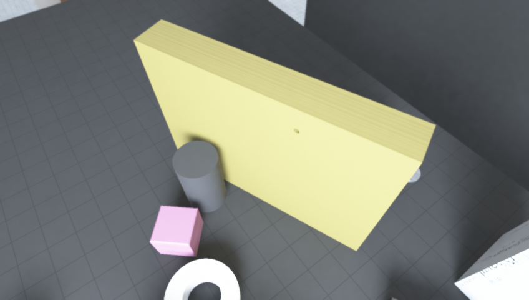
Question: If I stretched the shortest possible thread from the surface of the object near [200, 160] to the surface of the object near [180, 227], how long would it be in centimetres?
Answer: 1.0 cm

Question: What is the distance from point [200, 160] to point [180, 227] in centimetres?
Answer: 6.1 cm

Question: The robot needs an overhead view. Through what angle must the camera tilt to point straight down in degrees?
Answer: 35 degrees

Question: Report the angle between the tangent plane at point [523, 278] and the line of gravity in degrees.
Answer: 0 degrees

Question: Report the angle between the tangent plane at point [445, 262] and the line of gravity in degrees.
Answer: 90 degrees

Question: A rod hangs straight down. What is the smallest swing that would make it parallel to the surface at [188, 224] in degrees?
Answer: 89 degrees

